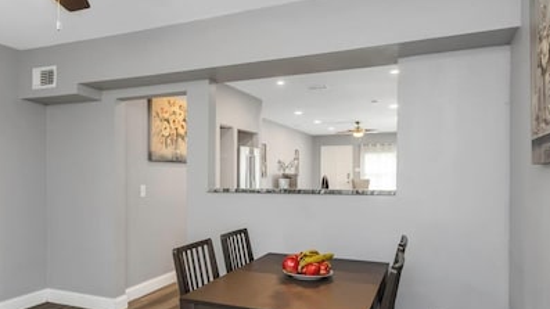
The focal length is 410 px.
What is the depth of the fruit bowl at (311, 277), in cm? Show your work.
Edge pixels: (283, 274), (333, 274)
Actual size ≈ 26.4 cm
Size in pixels = 333 - 283 = 50 px
Distance = focal length × actual size / size in pixels = 410 × 26.4 / 50 = 216.5 cm
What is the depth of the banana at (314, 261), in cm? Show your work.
Edge pixels: (295, 257), (333, 256)
Actual size ≈ 21.0 cm
Size in pixels = √((333 - 295)² + (257 - 256)²) = 38 px
Distance = focal length × actual size / size in pixels = 410 × 21.0 / 38 = 226.6 cm
